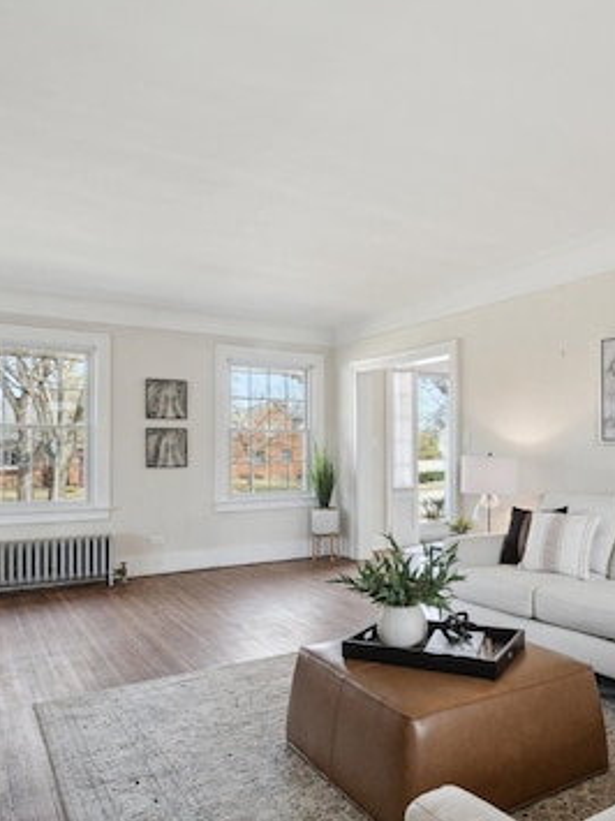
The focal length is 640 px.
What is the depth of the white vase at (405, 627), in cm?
238.1
